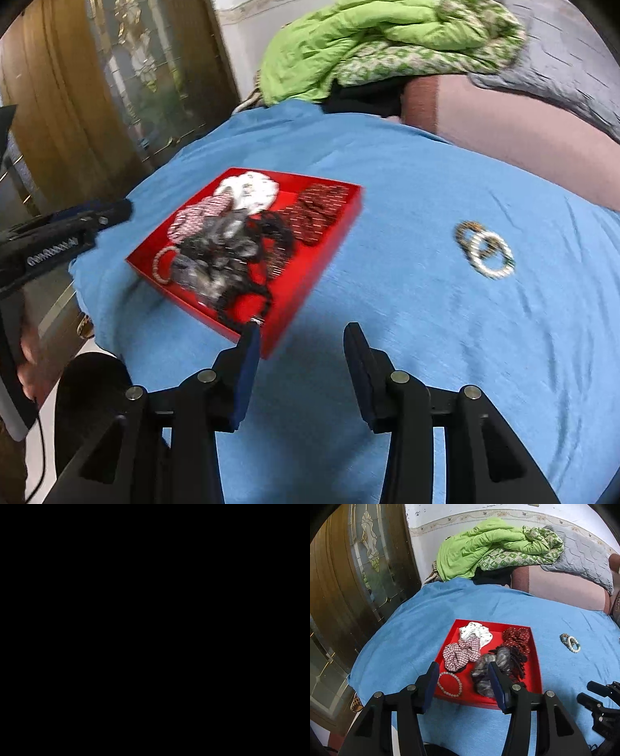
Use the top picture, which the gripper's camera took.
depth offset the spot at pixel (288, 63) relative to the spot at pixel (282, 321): 0.413 meters
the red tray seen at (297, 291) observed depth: 0.221 meters
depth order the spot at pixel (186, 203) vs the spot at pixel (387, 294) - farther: the spot at pixel (186, 203)
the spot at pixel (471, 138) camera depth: 0.463 meters
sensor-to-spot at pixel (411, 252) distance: 0.271 meters
